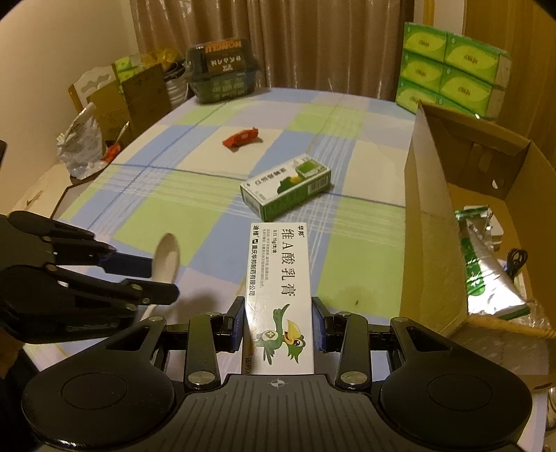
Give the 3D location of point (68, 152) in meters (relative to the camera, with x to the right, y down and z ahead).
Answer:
(-0.938, -0.401, 0.852)

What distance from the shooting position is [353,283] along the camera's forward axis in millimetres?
260

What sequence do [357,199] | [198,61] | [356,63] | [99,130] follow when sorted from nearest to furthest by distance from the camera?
[357,199], [198,61], [99,130], [356,63]

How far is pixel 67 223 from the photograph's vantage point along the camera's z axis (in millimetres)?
364

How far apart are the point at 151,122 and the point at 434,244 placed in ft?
4.60

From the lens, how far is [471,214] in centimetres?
25.3

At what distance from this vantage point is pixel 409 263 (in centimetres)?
24.2

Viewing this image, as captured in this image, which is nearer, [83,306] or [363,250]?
[83,306]

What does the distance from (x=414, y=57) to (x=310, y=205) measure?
1.645ft

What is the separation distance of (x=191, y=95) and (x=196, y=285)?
1.58m

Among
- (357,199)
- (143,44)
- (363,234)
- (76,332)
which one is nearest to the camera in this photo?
(76,332)

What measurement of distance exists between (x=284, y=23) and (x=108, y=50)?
124.1 cm

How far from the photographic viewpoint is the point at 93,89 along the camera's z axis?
100.9 centimetres

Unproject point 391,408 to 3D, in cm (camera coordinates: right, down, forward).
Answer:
(2.5, 3.7, 4.5)

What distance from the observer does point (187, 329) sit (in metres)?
0.09

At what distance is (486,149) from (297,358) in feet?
1.32

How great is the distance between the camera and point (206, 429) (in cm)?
4.0

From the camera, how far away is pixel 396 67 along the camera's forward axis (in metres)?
1.09

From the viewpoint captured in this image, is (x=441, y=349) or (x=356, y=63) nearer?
(x=441, y=349)

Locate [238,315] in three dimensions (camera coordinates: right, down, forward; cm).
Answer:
(-1.7, 3.4, 11.5)

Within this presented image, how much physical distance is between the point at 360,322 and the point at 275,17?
1603 mm

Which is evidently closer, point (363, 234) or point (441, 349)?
point (441, 349)

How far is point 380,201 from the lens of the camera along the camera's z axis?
1.116 feet
